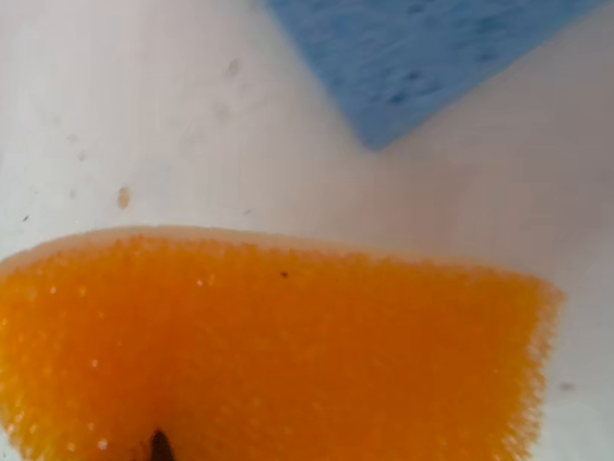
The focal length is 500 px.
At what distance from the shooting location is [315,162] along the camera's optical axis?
0.567 feet

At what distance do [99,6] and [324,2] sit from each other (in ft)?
0.31

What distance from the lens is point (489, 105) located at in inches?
6.33

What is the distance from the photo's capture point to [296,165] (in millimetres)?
174

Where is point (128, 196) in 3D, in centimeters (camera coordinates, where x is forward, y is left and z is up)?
(19.1, 6.9, 1.2)

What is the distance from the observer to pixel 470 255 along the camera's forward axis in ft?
0.54

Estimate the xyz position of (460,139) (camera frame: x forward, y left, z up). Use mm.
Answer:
(163, -39, 25)

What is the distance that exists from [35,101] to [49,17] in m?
0.04

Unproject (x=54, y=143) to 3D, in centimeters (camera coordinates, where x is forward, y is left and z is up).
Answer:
(19.8, 10.7, 3.4)

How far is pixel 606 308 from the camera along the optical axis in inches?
6.32

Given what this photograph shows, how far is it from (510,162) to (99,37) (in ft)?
0.47

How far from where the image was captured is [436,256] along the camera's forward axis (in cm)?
16.8

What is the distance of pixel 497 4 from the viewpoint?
0.467ft

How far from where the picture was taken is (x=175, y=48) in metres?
0.18

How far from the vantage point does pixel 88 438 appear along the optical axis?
0.243 feet

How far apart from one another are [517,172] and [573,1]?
0.04 m

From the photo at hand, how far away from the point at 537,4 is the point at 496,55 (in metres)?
0.01
